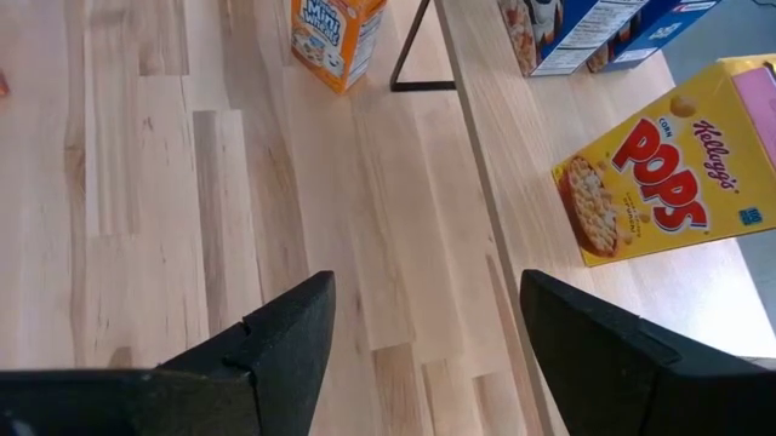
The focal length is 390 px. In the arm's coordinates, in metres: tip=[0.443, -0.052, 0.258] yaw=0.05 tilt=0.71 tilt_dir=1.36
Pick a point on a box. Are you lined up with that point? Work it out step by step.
Box: at (667, 187)
Going straight down, the gripper lands at: (342, 329)
Gap right in the image ~ 0.137 m
Gap up in the image ~ 0.059 m
Image right, in the arm's axes = (cos(yaw), sin(yaw)) = (cos(0.05), sin(0.05)) = (0.999, 0.050)
Image up, in the arm's axes = (-sin(yaw), cos(yaw)) = (-0.050, 0.999)
Move = gap right * image right + gap up * image up = 0.137 * (0.999, 0.050) + 0.059 * (-0.050, 0.999) = (0.134, 0.066) m
Target = tip + move = (0.443, -0.052) + (0.134, 0.066) = (0.577, 0.014) m
Length of the move = sqrt(0.134**2 + 0.066**2) = 0.149 m
Lined up (within 0.02 m)? 0.149 >= 0.02, so no
